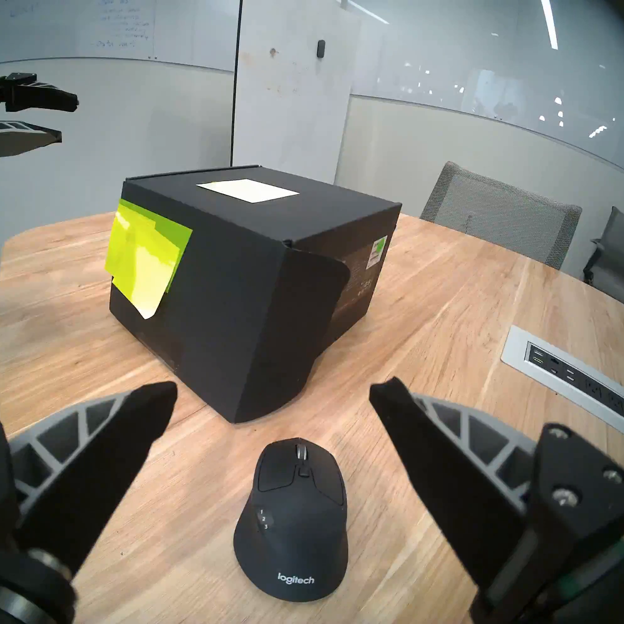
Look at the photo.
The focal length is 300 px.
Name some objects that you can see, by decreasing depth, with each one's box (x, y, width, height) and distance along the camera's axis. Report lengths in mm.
1. whiteboard: [232, 0, 127, 184], 1970 mm
2. gray mesh chair: [421, 162, 161, 107], 767 mm
3. yellow sticky note: [105, 205, 75, 114], 288 mm
4. black cardboard box: [110, 166, 291, 256], 201 mm
5. black computer mouse: [233, 438, 115, 164], 152 mm

